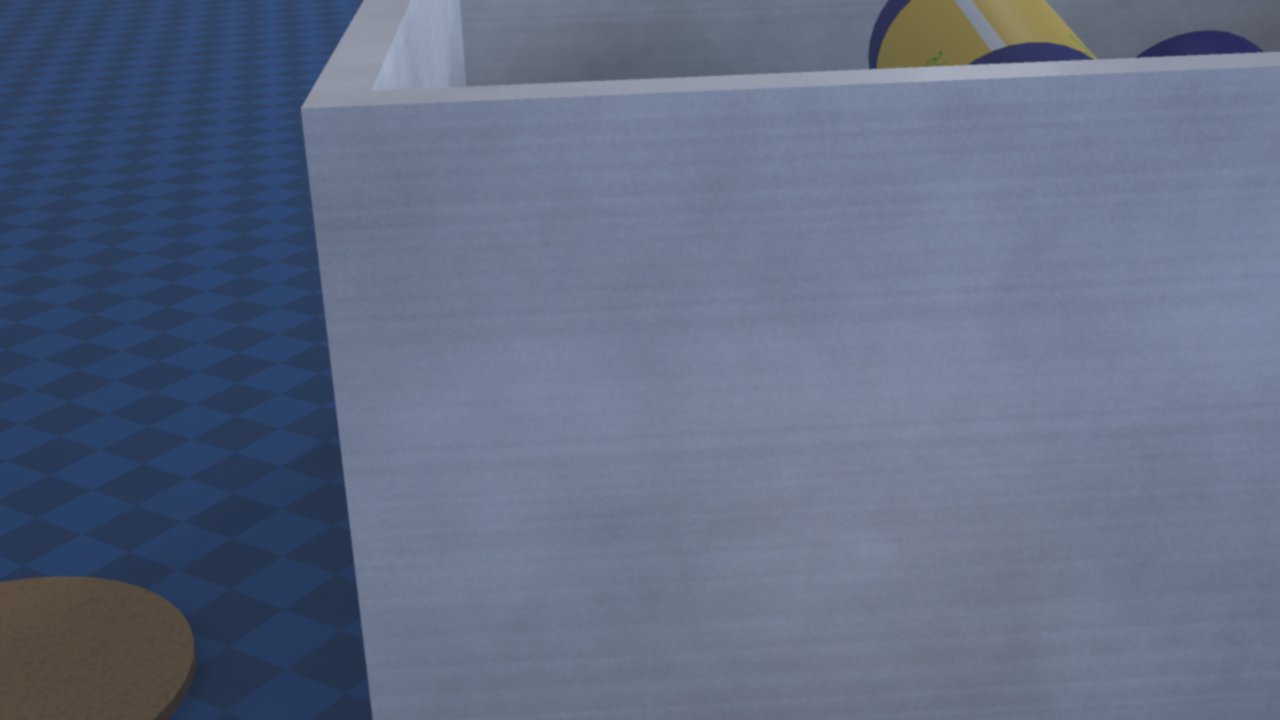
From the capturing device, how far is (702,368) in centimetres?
30.2

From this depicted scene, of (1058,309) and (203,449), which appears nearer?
(1058,309)

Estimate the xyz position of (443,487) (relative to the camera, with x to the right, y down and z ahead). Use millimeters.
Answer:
(-39, 25, 309)

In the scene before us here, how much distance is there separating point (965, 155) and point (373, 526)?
135 millimetres

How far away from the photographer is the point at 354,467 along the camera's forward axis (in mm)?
306

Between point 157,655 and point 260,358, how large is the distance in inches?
8.37

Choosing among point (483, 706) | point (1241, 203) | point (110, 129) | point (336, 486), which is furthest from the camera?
point (110, 129)

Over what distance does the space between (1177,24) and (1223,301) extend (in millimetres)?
306

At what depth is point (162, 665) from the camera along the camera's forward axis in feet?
1.35

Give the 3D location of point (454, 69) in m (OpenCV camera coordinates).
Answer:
(-0.061, -0.095, 0.512)

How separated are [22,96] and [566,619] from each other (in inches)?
33.42

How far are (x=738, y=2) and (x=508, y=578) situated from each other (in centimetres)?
30.6

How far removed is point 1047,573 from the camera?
0.33 meters

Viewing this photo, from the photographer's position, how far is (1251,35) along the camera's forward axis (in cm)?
57.8

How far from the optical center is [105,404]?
57.7 cm

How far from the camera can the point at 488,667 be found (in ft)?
1.07

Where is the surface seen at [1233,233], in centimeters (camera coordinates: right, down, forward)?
(11.3, -2.4, 29.7)

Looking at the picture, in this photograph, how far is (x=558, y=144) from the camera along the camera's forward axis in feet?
0.93

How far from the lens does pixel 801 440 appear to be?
0.31m

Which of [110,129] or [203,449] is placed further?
[110,129]

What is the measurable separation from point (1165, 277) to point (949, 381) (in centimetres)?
4.5

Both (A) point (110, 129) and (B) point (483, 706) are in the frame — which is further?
(A) point (110, 129)

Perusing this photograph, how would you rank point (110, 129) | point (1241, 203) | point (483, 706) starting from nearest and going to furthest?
point (1241, 203) → point (483, 706) → point (110, 129)
